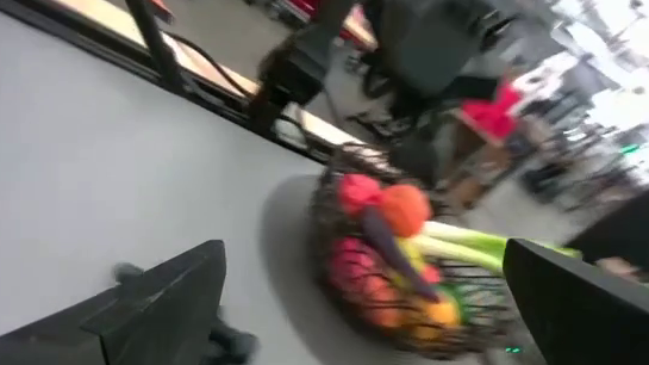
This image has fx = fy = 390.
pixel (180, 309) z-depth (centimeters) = 8
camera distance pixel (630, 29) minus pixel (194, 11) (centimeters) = 131
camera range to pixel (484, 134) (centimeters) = 298
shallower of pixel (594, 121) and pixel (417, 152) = pixel (417, 152)
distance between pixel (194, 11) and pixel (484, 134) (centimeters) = 238
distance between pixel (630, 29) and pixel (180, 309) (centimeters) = 558
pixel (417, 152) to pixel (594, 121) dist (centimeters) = 533
